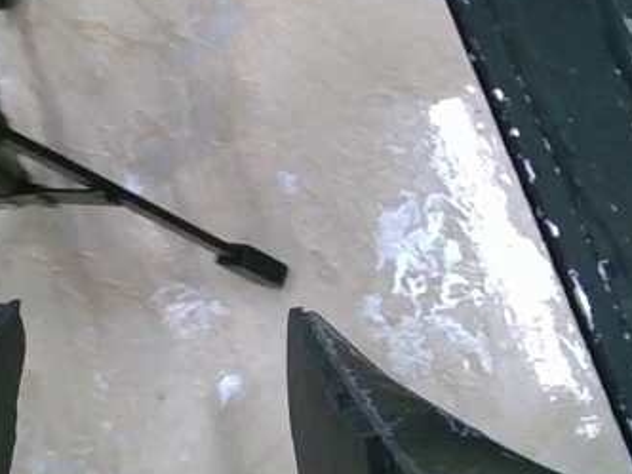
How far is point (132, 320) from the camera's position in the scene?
27.0cm

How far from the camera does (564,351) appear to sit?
0.262 m

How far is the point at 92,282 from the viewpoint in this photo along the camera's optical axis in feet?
0.895

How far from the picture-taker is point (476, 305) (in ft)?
0.873

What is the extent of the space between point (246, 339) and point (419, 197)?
0.073 m

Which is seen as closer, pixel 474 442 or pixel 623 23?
pixel 474 442

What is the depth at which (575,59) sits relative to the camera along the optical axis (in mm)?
280

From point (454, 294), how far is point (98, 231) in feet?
0.394

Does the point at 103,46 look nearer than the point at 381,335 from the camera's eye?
No

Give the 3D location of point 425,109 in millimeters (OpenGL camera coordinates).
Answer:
(36, 43, -282)

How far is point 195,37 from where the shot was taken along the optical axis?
0.293 m

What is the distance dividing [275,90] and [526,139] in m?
0.085

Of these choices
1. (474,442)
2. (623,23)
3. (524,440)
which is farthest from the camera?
(623,23)

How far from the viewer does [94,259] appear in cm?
27.5

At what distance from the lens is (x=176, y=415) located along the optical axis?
0.261 m

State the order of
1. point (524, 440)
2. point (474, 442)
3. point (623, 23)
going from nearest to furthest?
point (474, 442), point (524, 440), point (623, 23)

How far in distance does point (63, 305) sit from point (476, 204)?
0.463 ft

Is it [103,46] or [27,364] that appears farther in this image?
[103,46]

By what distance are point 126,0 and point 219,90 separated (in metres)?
0.053

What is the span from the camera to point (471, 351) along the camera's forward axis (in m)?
0.263

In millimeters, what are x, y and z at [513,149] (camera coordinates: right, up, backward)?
(63, 29, -276)

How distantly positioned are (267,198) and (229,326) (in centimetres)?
4.5

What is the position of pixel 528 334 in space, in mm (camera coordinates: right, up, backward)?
(63, -29, -263)
